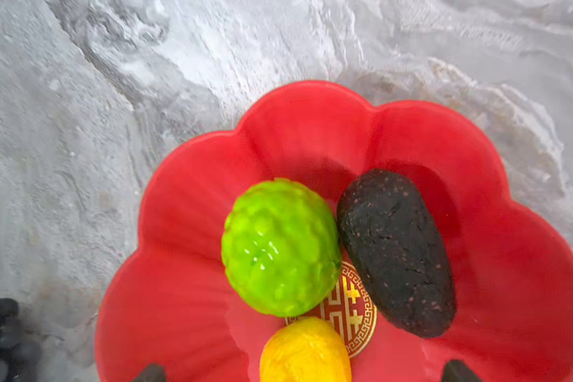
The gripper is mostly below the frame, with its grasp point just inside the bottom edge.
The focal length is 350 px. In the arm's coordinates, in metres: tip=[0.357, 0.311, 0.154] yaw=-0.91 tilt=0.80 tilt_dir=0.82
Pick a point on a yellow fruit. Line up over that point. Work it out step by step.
Yellow fruit: at (305, 378)
Spot straight below the gripper: (327, 342)
Error right in the picture: about -0.010 m
Error up in the picture: about -0.015 m
Picture right, in the arm's axes = (cos(yaw), sin(yaw)) = (cos(-0.91), sin(-0.91)) = (0.614, -0.790)
Picture up, in the arm's axes = (-sin(yaw), cos(yaw)) = (0.790, 0.614)
Move = error right * picture right + error up * picture up = -0.010 * (0.614, -0.790) + (-0.015) * (0.790, 0.614) = (-0.018, -0.001) m
Goal = tip + move = (0.357, 0.311) + (-0.018, -0.001) = (0.339, 0.310) m
Distance to move = sqrt((-0.018)^2 + (-0.001)^2) = 0.018 m
Lined up before the move (within 0.02 m)? 0.018 < 0.02, so yes
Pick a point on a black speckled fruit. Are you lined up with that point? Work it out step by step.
Black speckled fruit: at (389, 235)
Spot straight below the gripper: (327, 342)
Error right in the picture: about 0.034 m
Error up in the picture: about 0.049 m
Picture right, in the arm's axes = (cos(yaw), sin(yaw)) = (cos(-0.91), sin(-0.91)) = (0.614, -0.790)
Picture up, in the arm's axes = (-sin(yaw), cos(yaw)) = (0.790, 0.614)
Move = error right * picture right + error up * picture up = 0.034 * (0.614, -0.790) + 0.049 * (0.790, 0.614) = (0.060, 0.003) m
Goal = tip + move = (0.357, 0.311) + (0.060, 0.003) = (0.417, 0.314) m
Distance to move = sqrt(0.060^2 + 0.003^2) = 0.060 m
Lined up (within 0.02 m)? 0.060 >= 0.02, so no
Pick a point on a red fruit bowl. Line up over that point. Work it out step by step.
Red fruit bowl: at (312, 135)
Spot straight below the gripper: (327, 342)
Error right in the picture: about -0.007 m
Error up in the picture: about 0.117 m
Picture right, in the arm's axes = (cos(yaw), sin(yaw)) = (cos(-0.91), sin(-0.91)) = (0.614, -0.790)
Picture up, in the arm's axes = (-sin(yaw), cos(yaw)) = (0.790, 0.614)
Move = error right * picture right + error up * picture up = -0.007 * (0.614, -0.790) + 0.117 * (0.790, 0.614) = (0.088, 0.077) m
Goal = tip + move = (0.357, 0.311) + (0.088, 0.077) = (0.445, 0.388) m
Distance to move = sqrt(0.088^2 + 0.077^2) = 0.117 m
Lined up before the move (within 0.02 m)? 0.117 >= 0.02, so no
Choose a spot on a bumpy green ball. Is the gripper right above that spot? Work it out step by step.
Bumpy green ball: at (281, 257)
Spot straight below the gripper: (327, 342)
Error right in the picture: about -0.020 m
Error up in the picture: about 0.038 m
Picture right, in the arm's axes = (cos(yaw), sin(yaw)) = (cos(-0.91), sin(-0.91)) = (0.614, -0.790)
Picture up, in the arm's axes = (-sin(yaw), cos(yaw)) = (0.790, 0.614)
Move = error right * picture right + error up * picture up = -0.020 * (0.614, -0.790) + 0.038 * (0.790, 0.614) = (0.018, 0.039) m
Goal = tip + move = (0.357, 0.311) + (0.018, 0.039) = (0.375, 0.350) m
Distance to move = sqrt(0.018^2 + 0.039^2) = 0.043 m
Lined up (within 0.02 m)? 0.043 >= 0.02, so no
